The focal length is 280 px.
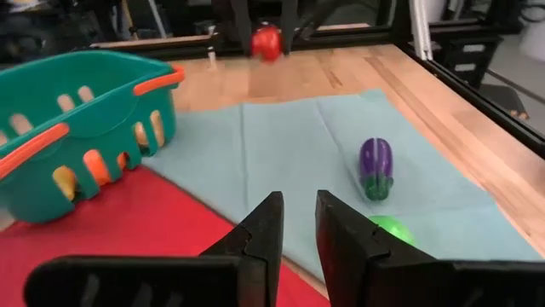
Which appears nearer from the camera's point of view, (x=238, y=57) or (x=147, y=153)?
(x=147, y=153)

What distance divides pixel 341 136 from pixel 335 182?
0.081 meters

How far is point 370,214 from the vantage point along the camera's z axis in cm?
24.9

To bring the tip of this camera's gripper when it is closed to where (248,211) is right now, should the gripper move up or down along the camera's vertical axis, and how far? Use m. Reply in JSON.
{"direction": "down", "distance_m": 0.032}

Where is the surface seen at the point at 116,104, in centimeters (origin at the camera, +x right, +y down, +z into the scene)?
(-14.7, -4.8, 25.3)

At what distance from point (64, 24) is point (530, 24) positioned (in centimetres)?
420.0

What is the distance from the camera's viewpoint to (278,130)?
1.189 ft

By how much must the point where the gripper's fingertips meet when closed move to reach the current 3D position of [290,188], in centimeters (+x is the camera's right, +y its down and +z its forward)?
(0.6, 1.3, 17.1)

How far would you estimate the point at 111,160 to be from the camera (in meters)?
0.275

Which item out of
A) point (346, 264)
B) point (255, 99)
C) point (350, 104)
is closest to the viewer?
point (346, 264)

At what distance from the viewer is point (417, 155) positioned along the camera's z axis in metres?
0.311

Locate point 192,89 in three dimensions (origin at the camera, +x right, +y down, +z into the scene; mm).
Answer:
(-143, -117, 480)

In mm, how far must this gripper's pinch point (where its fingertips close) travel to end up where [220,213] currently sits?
161

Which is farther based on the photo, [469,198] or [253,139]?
[253,139]

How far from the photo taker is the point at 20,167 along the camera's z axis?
0.206 m

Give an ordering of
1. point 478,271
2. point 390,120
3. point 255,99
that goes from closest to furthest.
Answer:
point 478,271
point 390,120
point 255,99

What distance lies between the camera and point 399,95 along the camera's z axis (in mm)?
431

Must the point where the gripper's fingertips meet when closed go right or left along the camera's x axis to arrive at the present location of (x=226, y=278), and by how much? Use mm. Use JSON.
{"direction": "left", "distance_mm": 16}

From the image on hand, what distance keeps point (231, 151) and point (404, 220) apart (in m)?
0.200

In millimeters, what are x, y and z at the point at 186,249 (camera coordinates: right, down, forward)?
(-74, 77, 228)

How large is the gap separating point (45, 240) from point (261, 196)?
0.194m

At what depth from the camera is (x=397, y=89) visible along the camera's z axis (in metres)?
0.444

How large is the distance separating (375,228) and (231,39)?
603mm

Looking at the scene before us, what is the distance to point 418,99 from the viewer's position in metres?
0.416

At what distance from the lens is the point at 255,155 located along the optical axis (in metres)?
0.323

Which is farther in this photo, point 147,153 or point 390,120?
point 390,120

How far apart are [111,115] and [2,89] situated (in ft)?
0.502
